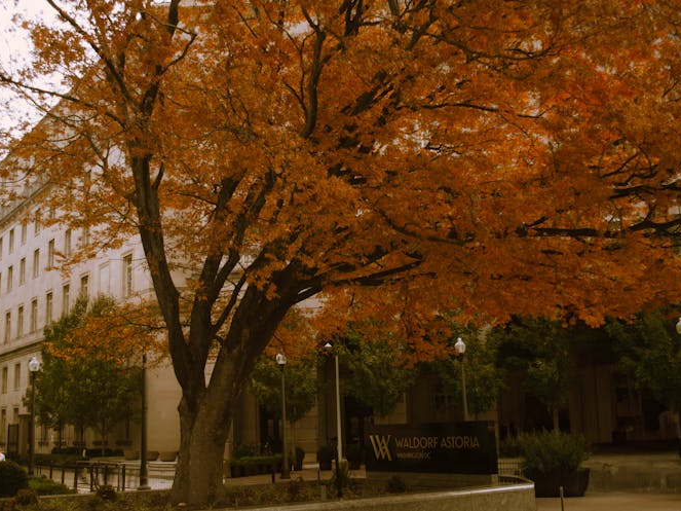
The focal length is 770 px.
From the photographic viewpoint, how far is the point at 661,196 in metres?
11.7

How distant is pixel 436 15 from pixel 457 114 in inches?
89.8

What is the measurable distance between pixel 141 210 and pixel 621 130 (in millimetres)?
8464

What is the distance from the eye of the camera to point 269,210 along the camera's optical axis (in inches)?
541

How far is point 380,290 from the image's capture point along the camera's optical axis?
16.9 metres

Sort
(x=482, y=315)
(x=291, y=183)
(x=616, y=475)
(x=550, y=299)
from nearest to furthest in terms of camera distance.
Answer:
(x=291, y=183), (x=550, y=299), (x=482, y=315), (x=616, y=475)

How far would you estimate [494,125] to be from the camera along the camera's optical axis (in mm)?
14362

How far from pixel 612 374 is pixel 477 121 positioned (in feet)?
115

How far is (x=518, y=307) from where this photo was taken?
14619mm

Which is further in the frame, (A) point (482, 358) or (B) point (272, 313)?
(A) point (482, 358)

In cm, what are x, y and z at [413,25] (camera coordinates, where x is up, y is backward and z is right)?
(369, -1236, 117)

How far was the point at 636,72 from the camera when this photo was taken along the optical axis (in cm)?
1218

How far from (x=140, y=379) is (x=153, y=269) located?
2758cm

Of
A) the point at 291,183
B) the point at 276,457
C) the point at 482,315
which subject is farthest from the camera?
the point at 276,457

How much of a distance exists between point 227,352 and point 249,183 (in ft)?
14.0

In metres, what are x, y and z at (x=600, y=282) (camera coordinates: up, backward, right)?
(-0.48, -13.93, 4.68)

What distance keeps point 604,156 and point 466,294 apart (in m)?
3.87

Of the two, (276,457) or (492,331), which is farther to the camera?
(492,331)

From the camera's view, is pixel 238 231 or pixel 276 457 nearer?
pixel 238 231

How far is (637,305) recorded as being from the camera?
14.1 metres

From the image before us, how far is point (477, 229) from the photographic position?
11961 millimetres

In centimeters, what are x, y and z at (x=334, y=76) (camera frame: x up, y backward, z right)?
(312, -1345, -11)

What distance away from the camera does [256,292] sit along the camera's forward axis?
14.8 metres
